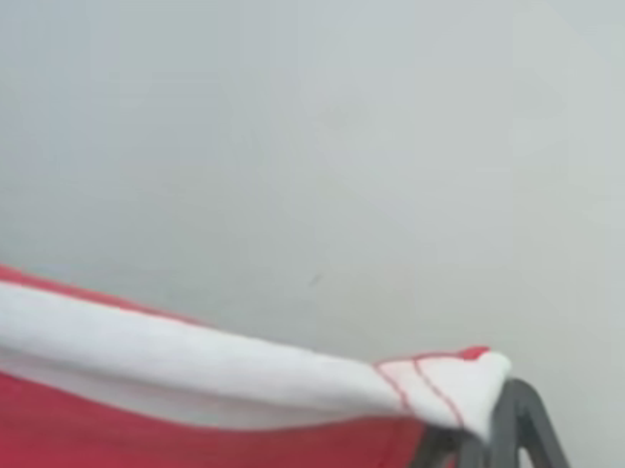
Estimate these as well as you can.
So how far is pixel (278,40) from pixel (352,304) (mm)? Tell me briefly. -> Straight line: 193 mm.
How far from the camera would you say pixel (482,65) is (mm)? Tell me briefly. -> 505 mm or so.
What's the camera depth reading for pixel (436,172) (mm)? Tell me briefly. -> Roughly 540 mm from the viewpoint.
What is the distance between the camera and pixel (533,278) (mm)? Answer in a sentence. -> I'd estimate 536 mm.
